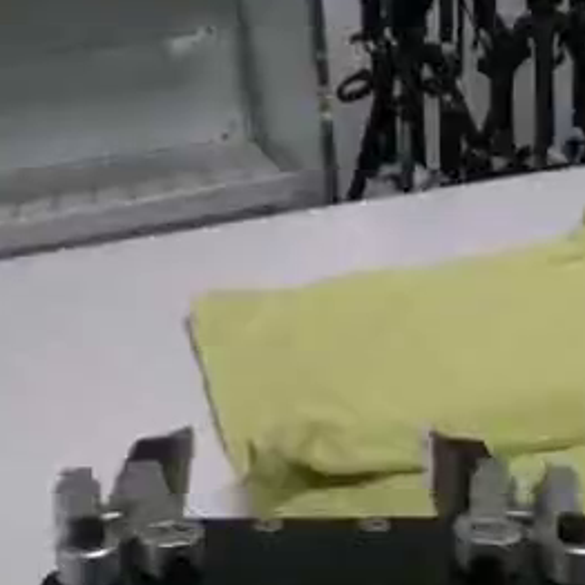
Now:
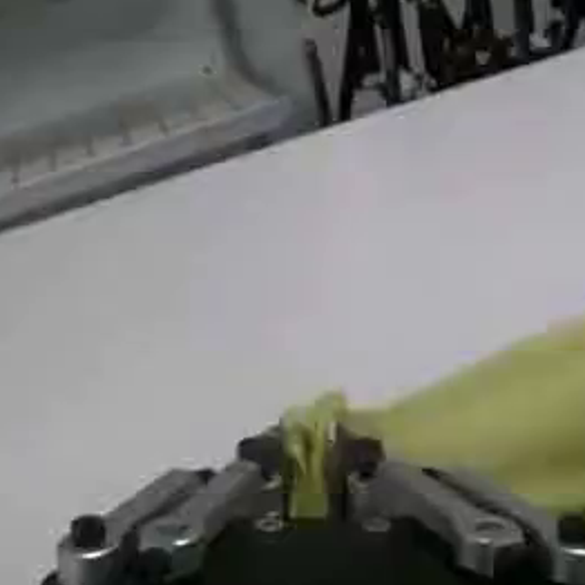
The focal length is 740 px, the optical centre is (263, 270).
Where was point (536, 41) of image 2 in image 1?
[554, 155]
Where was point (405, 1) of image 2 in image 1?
[428, 97]
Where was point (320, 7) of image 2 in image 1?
[343, 93]
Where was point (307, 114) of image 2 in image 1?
[316, 193]
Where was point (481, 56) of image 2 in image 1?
[496, 162]
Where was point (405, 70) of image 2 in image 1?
[420, 164]
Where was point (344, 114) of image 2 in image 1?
[355, 196]
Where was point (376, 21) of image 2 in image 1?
[398, 112]
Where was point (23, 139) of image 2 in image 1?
[32, 178]
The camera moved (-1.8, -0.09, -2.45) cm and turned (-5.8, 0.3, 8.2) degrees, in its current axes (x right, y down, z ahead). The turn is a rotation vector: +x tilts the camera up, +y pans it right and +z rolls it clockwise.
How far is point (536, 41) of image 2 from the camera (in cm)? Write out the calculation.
In image 1: (554, 155)
Lens distortion: small
Corrected for the turn = (554, 155) rotated by (5.8, -0.3, -8.2) degrees = (531, 36)
Parallax in x = 531 − 536 = -5 px, too small to triangulate
Depth ≈ 138.4 cm
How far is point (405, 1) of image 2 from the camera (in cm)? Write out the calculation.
In image 1: (428, 97)
Lens distortion: small
Corrected for the turn = (428, 97) rotated by (5.8, -0.3, -8.2) degrees = (396, -6)
Parallax in x = 396 − 405 = -9 px, too small to triangulate
Depth ≈ 120.4 cm
